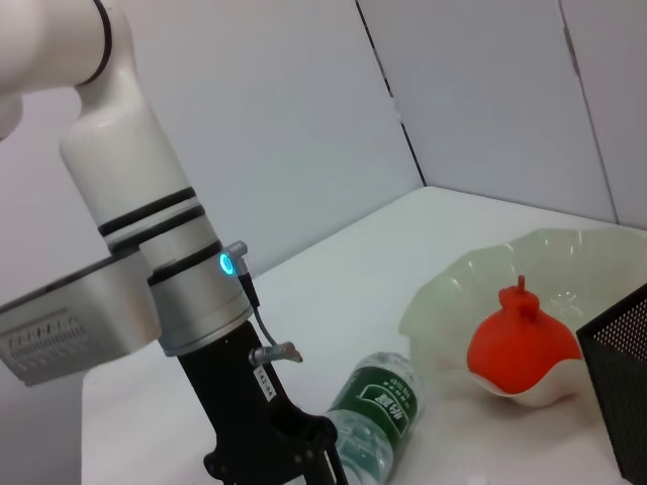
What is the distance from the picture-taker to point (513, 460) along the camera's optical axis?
423 millimetres

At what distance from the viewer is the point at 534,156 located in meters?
0.721

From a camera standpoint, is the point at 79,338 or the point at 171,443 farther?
the point at 171,443

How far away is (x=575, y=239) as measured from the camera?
558mm

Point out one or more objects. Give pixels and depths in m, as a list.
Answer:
- bottle (382, 412): 0.435 m

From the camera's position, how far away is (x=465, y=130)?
0.827 m

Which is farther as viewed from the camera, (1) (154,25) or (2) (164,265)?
(1) (154,25)

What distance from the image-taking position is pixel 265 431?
350 millimetres

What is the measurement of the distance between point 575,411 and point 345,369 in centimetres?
23.5

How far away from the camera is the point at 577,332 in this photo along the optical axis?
338 millimetres

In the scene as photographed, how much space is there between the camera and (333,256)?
894 millimetres

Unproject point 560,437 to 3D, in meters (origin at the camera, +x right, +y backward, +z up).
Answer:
(0.158, -0.424, -0.133)

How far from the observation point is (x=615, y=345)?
1.152 feet

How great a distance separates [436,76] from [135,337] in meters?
0.632

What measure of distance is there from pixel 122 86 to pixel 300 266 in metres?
0.585

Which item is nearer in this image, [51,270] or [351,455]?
[351,455]

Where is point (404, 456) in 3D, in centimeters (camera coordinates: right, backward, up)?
(5.7, -46.7, -16.1)

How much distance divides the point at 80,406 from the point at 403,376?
0.610m
